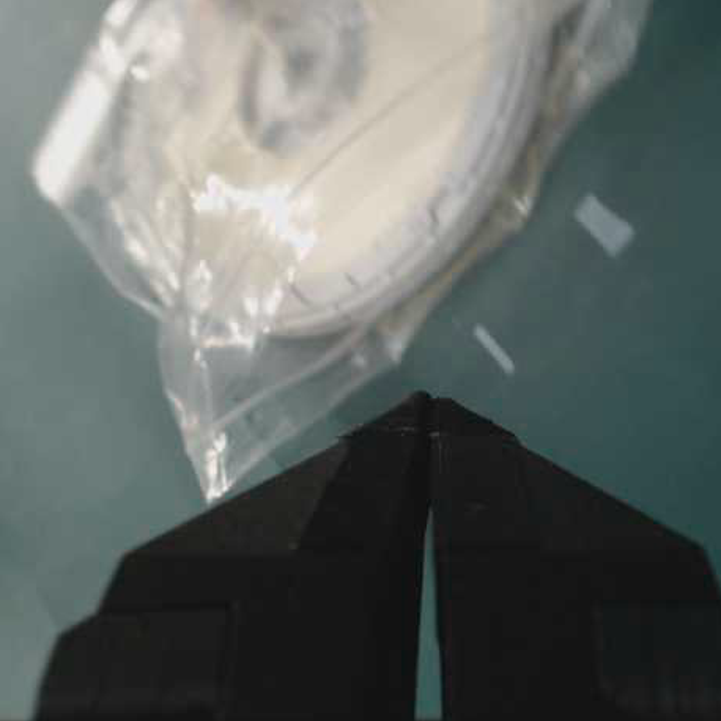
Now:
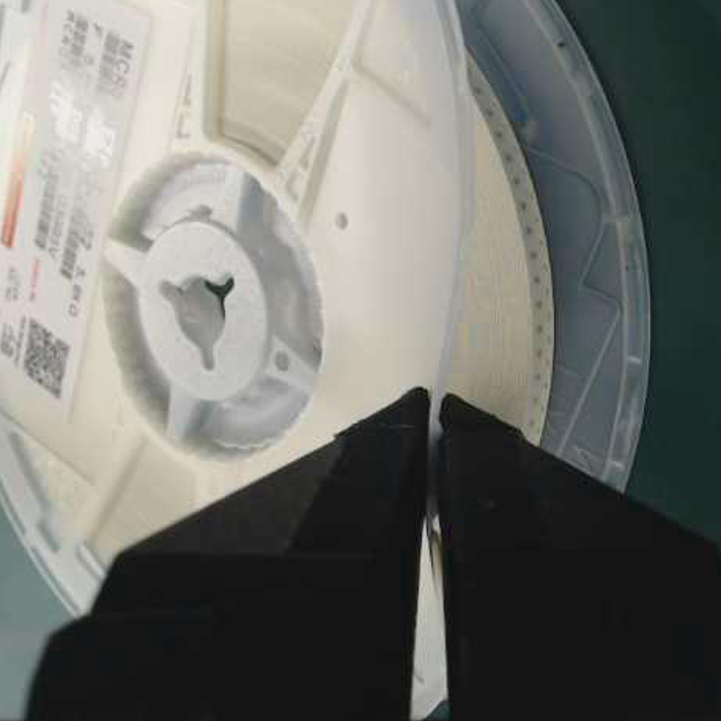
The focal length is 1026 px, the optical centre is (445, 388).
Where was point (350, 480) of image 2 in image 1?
on the gripper
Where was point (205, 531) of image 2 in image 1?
on the gripper
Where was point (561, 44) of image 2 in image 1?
out of view
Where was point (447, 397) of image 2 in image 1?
moved
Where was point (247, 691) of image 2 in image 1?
on the gripper
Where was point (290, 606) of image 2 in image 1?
on the gripper
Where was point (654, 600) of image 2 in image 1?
on the gripper
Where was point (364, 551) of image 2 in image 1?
on the gripper
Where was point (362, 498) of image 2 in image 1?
on the gripper
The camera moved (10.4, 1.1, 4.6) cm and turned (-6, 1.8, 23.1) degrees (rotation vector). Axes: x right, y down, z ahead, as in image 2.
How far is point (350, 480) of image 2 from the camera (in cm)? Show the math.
Same point in image 1: it moves with the camera, so can't triangulate
Estimated depth ≈ 11.0 cm
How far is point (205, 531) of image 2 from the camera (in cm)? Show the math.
Same point in image 1: it moves with the camera, so can't triangulate
Estimated depth ≈ 9.4 cm
